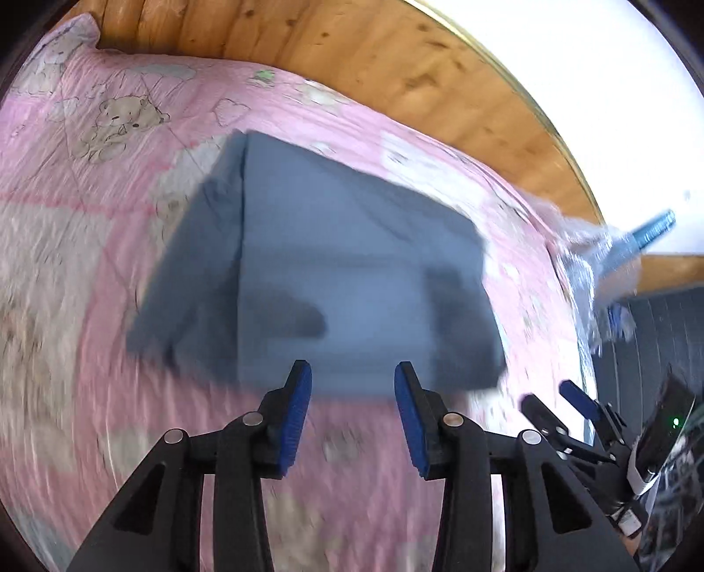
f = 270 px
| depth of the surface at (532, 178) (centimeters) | 54.7 |
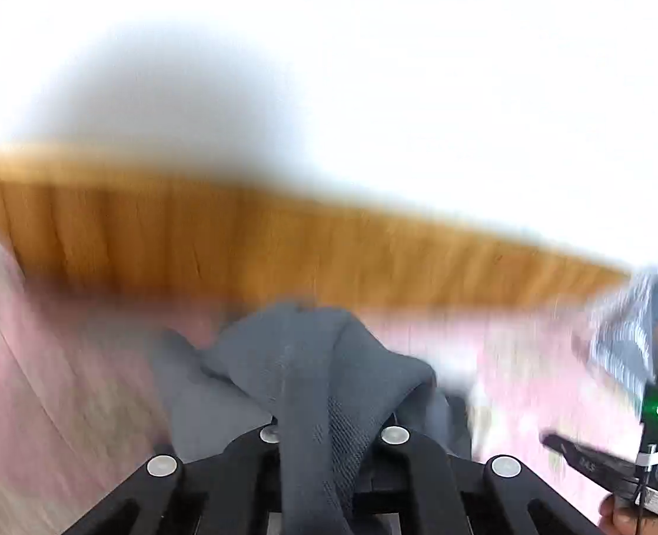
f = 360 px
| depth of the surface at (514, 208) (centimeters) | 53.5 |
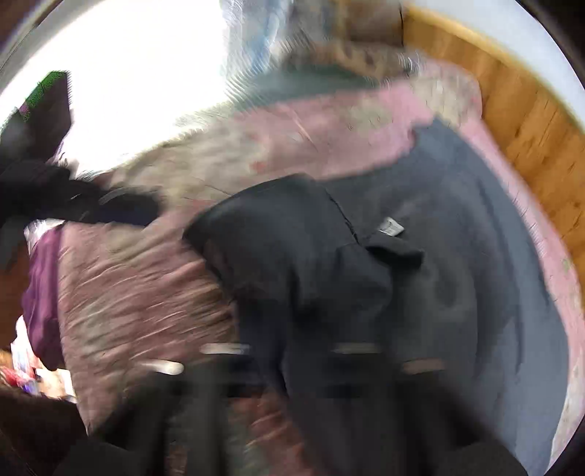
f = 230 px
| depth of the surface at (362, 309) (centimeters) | 15.0 |
